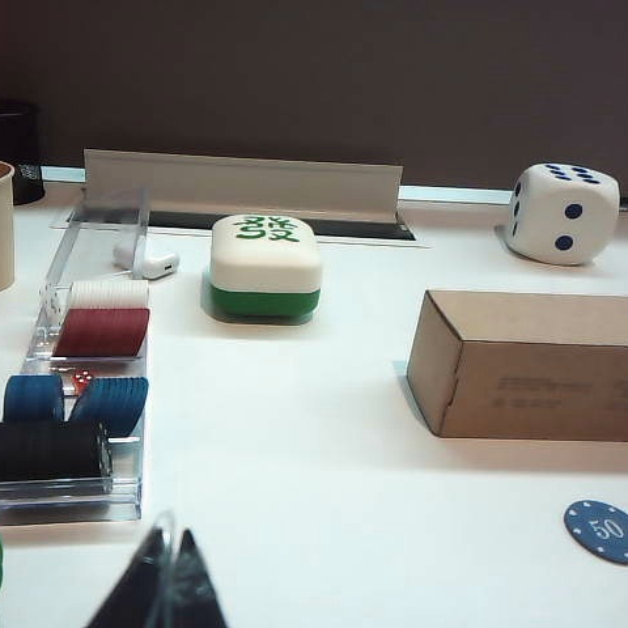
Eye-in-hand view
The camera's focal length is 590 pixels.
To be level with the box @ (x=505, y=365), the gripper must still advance 21.4 cm.
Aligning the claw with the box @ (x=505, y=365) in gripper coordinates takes 16.2 cm right and 10.6 cm down.
